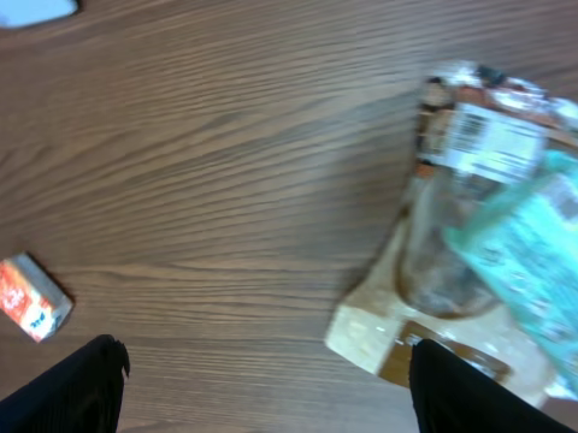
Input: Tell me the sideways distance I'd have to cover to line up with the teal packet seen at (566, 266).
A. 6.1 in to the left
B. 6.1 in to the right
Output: B.
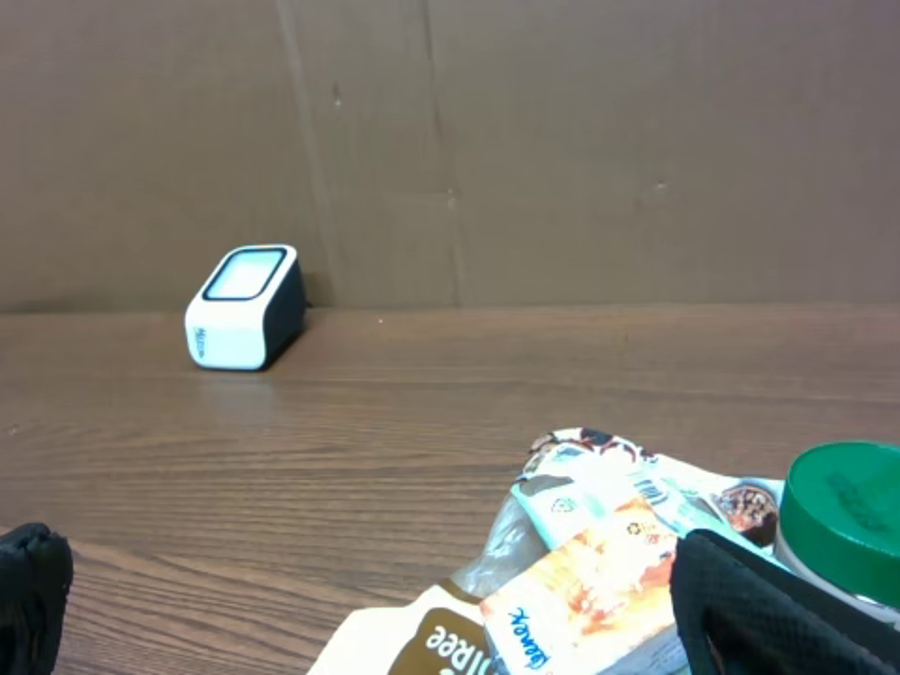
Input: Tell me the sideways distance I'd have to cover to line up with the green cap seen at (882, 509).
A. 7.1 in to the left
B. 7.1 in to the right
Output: B.
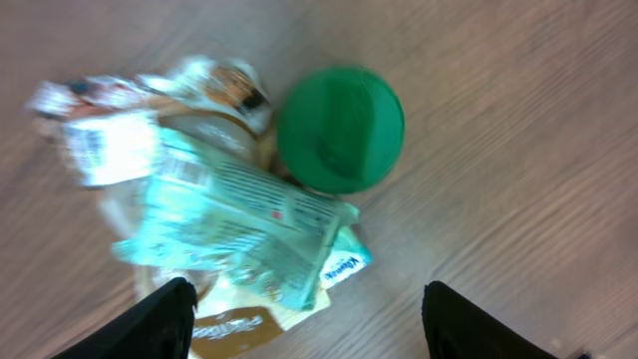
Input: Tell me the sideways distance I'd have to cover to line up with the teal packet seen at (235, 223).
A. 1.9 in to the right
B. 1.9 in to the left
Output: B.
